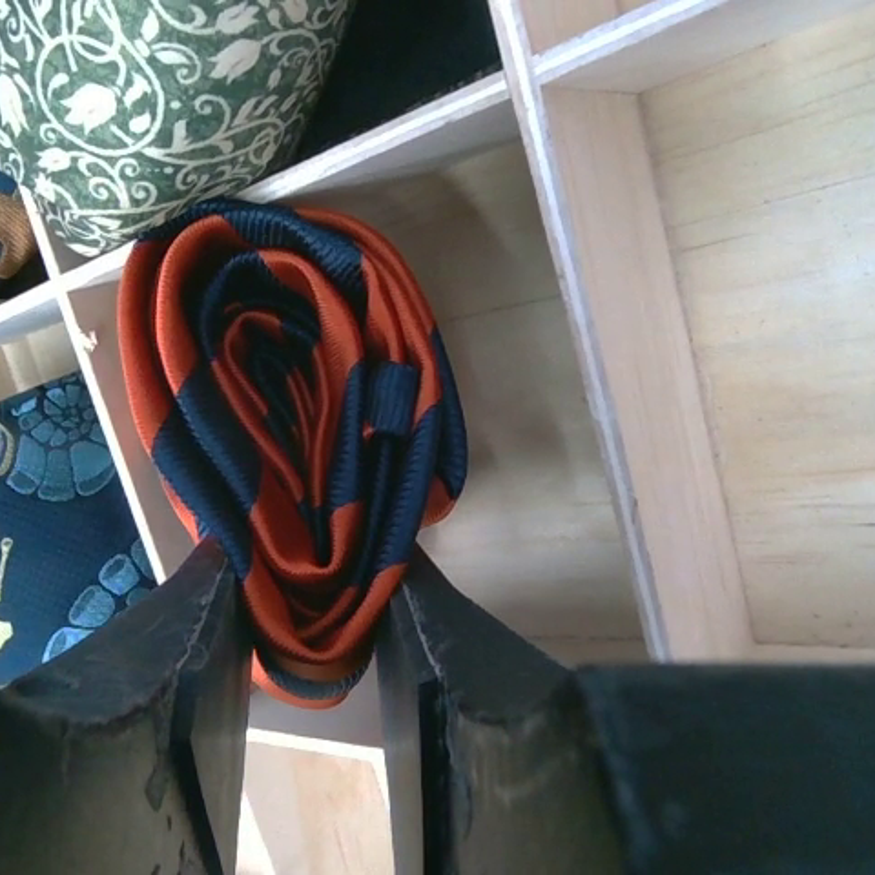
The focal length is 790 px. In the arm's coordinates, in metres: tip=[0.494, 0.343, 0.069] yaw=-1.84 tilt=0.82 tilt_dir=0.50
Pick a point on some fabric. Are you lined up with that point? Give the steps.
Fabric: at (290, 378)
Going straight down, the gripper lands at: (423, 481)
Error right in the picture ≈ 0.004 m
Error up in the picture ≈ 0.034 m
Picture right, in the arm's axes = (cos(yaw), sin(yaw)) = (cos(-1.84), sin(-1.84)) = (-0.266, -0.964)
Picture up, in the arm's axes = (-sin(yaw), cos(yaw)) = (0.964, -0.266)
Move = error right × picture right + error up × picture up = 0.004 × (-0.266, -0.964) + 0.034 × (0.964, -0.266) = (0.032, -0.013) m
New position = tip + move = (0.494, 0.343) + (0.032, -0.013) = (0.526, 0.330) m
Length of the move = √(0.032² + (-0.013)²) = 0.035 m
Lined up (within 0.02 m)? 0.035 ≥ 0.02, so no
